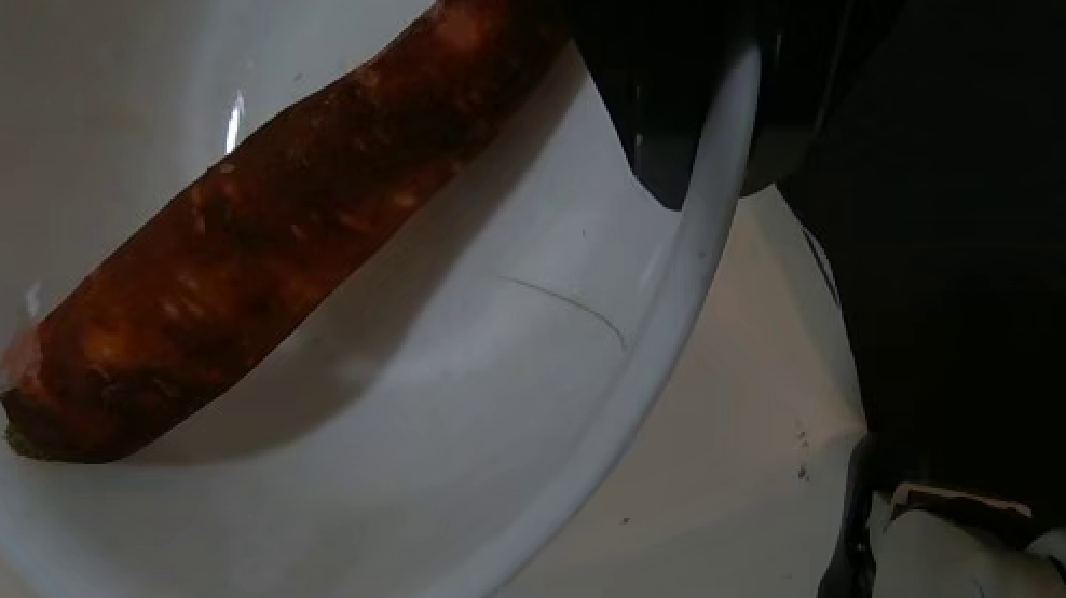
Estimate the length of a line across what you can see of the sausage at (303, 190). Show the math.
Actual size ≈ 2.4 cm
Opposite edges: (253, 134), (365, 259)
Size in pixels = sqrt((365 - 253)^2 + (259 - 134)^2) = 168 px
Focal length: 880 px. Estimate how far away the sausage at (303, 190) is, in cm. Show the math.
Depth = focal length * actual size / size in pixels = 880 * 2.4 / 168 = 12.6 cm
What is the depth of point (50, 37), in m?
0.156
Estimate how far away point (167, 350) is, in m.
0.134
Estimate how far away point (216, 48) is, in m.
0.163
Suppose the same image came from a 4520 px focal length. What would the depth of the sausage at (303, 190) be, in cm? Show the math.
Depth = focal length * actual size / size in pixels = 4520 * 2.4 / 168 = 64.6 cm
